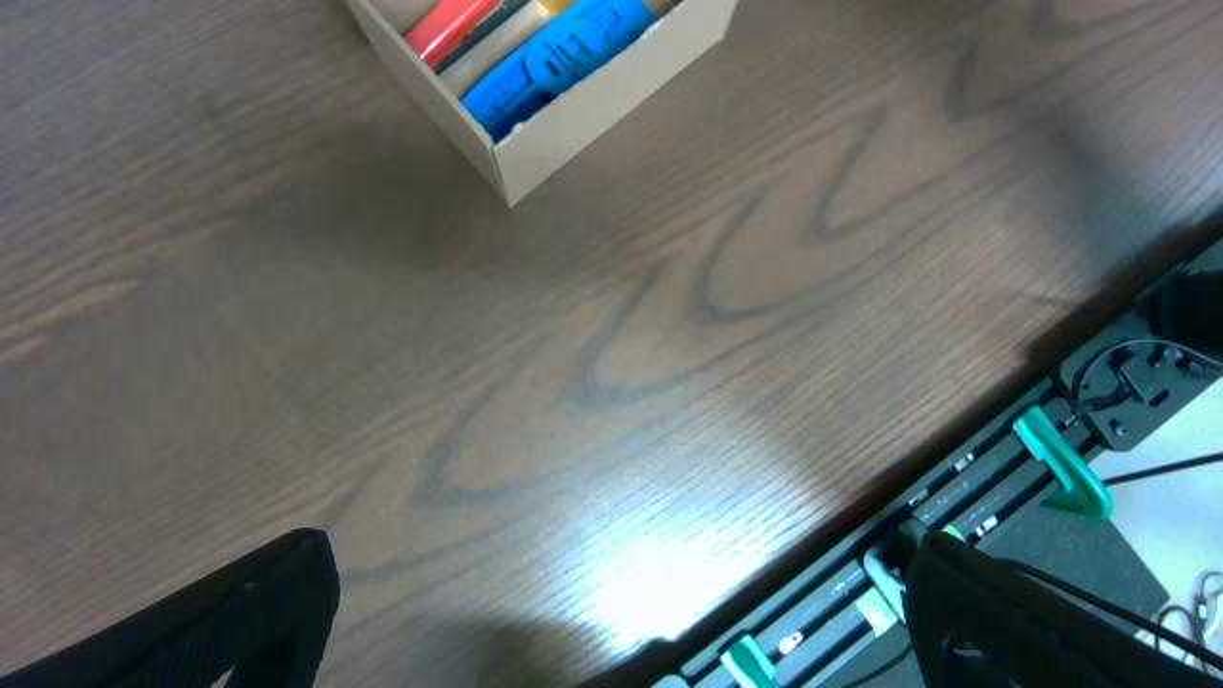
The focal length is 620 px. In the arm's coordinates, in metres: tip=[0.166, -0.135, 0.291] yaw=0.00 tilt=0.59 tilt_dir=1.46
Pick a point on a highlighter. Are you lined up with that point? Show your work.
Highlighter: at (562, 60)
Spot straight below the gripper: (580, 458)
Error right in the picture ≈ -0.016 m
Error up in the picture ≈ 0.248 m
Picture right, in the arm's axes = (cos(yaw), sin(yaw)) = (cos(0.00), sin(0.00)) = (1.000, 0.000)
Picture up, in the arm's axes = (-sin(yaw), cos(yaw)) = (0.000, 1.000)
Move = error right × picture right + error up × picture up = -0.016 × (1.000, 0.000) + 0.248 × (0.000, 1.000) = (-0.016, 0.248) m
Target = tip + move = (0.166, -0.135) + (-0.016, 0.248) = (0.150, 0.113) m
Distance to move = √((-0.016)² + 0.248²) = 0.249 m
Lined up (within 0.02 m)? 0.249 ≥ 0.02, so no
